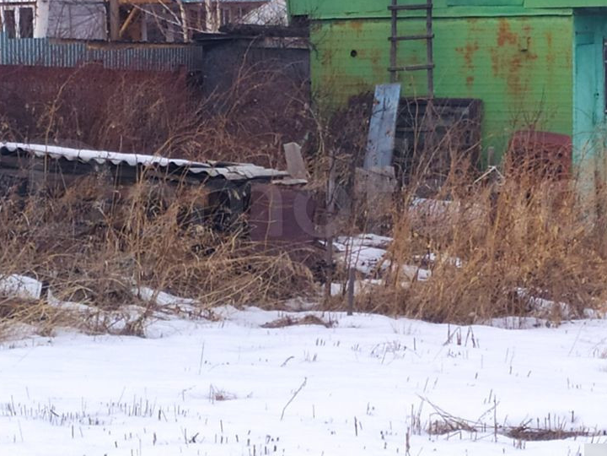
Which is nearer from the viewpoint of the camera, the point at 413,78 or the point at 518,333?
the point at 518,333

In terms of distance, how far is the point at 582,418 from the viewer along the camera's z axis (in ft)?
16.2

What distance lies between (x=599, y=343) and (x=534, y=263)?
1.44m

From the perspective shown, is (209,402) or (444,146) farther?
(444,146)

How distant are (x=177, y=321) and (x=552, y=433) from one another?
333cm

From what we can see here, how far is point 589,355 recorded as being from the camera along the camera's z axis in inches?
263

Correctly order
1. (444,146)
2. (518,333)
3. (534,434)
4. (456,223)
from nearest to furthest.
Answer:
1. (534,434)
2. (518,333)
3. (456,223)
4. (444,146)

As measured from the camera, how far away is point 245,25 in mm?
17711

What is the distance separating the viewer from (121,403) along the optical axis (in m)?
5.04

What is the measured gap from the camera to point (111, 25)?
27.7m

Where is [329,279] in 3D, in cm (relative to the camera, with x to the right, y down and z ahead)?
(18, 36, 843)

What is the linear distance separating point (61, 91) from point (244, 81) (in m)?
3.49

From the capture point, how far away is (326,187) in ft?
30.9

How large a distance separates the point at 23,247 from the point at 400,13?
1020cm

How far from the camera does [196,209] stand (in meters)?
8.77

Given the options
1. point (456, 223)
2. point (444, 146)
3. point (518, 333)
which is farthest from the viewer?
point (444, 146)

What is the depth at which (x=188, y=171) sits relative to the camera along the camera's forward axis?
889 cm

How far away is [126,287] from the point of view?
769cm

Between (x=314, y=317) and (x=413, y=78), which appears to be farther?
(x=413, y=78)

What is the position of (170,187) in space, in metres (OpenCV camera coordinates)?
(-1.00, -0.31, 8.81)

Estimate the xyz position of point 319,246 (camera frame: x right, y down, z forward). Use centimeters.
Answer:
(12, 14, 884)

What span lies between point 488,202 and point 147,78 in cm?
778

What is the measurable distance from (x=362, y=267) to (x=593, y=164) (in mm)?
7596
